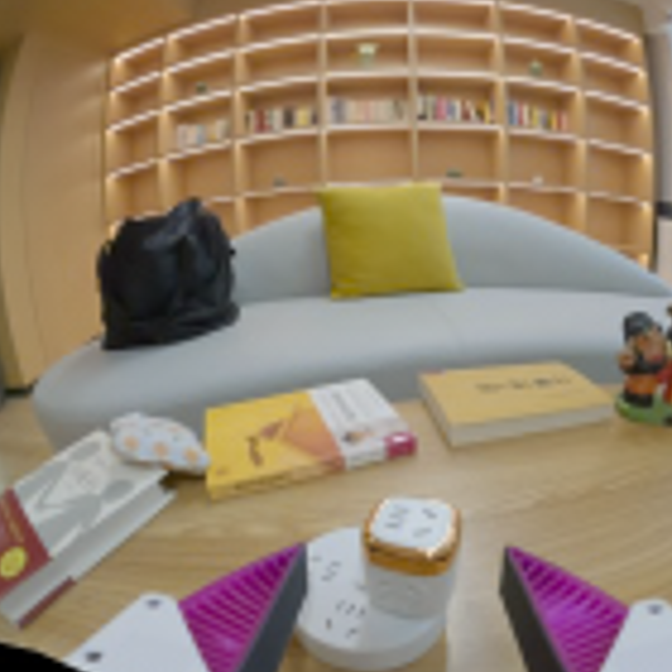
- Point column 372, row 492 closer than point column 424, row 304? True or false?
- True.
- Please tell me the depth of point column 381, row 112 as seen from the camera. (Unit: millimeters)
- Point column 381, row 112 sits about 2452mm away.
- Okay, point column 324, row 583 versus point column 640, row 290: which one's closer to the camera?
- Point column 324, row 583 is closest.
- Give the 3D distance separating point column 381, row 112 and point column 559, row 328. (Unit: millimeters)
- ~2157mm
